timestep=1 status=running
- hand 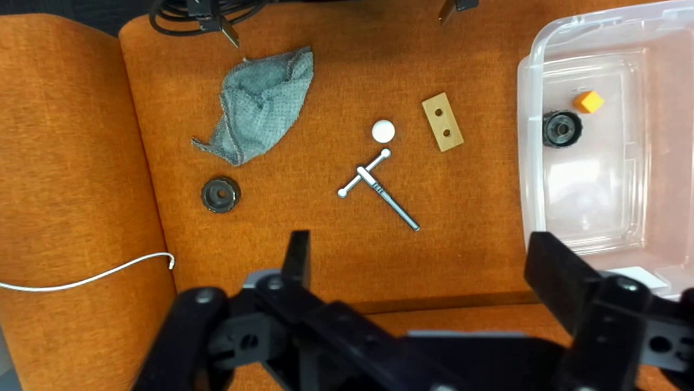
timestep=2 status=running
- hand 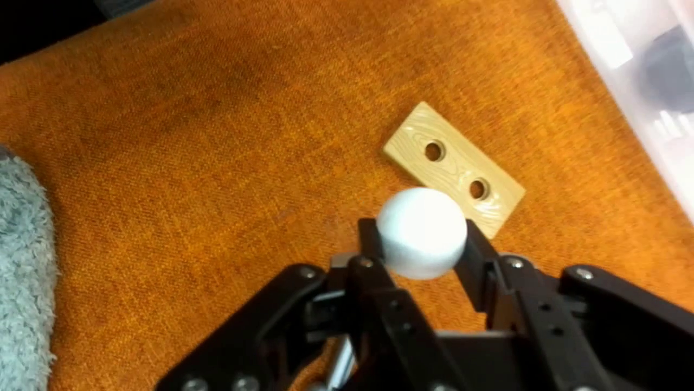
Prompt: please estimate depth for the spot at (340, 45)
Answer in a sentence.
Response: The picture puts the spot at (340, 45) at a depth of 25.7 centimetres.

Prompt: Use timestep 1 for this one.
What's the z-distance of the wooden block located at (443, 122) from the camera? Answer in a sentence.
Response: From where the picture was taken, the wooden block located at (443, 122) is about 65.3 centimetres away.

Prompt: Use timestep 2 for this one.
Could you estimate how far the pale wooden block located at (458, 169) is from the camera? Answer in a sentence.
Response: Along the camera's viewing axis, the pale wooden block located at (458, 169) is 24.4 centimetres out.

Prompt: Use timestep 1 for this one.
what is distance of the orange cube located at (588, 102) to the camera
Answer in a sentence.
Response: The depth at the orange cube located at (588, 102) is 61.9 centimetres.

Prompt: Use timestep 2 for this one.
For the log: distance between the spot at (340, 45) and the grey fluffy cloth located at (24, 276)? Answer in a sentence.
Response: The direct distance between the spot at (340, 45) and the grey fluffy cloth located at (24, 276) works out to 21.4 centimetres.

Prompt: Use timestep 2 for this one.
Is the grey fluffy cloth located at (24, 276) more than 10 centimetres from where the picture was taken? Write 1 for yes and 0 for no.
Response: 1

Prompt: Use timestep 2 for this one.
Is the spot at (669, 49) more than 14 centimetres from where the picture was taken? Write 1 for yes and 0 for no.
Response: 1

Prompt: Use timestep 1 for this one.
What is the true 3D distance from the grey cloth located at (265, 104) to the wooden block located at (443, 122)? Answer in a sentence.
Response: The segment joining the grey cloth located at (265, 104) and the wooden block located at (443, 122) has a length of 28.9 centimetres.

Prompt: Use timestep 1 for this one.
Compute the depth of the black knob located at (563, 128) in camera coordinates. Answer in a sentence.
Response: Relative to the camera, the black knob located at (563, 128) sits at a depth of 63.2 centimetres.

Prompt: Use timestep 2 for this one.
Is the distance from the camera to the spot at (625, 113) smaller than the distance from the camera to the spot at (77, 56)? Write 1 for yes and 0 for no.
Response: 0

